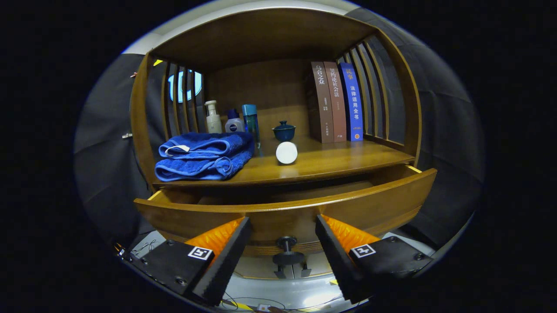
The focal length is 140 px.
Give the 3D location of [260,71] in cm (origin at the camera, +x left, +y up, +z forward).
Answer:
(8.4, 40.4, 44.5)

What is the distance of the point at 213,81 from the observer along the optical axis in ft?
1.481

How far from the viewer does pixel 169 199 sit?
8.63 inches

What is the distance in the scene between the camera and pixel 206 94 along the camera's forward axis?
468 millimetres

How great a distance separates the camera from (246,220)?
0.128 metres

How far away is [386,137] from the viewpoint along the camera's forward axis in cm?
28.4

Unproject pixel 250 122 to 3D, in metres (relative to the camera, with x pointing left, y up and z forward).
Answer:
(0.089, 0.133, 0.393)

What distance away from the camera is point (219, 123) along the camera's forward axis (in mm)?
408

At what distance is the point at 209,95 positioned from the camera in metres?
0.480

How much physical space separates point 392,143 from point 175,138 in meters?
0.503

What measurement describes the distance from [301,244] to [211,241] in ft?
0.381

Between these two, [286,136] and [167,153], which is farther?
[286,136]

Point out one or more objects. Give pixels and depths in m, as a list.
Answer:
- opened drawer (374, 204): 0.138 m

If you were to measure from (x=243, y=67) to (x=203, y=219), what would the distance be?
23.41 inches

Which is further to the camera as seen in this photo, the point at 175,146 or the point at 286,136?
the point at 286,136

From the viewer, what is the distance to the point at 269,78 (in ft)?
1.503

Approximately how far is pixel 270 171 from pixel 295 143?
200mm

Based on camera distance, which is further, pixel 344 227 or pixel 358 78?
pixel 358 78
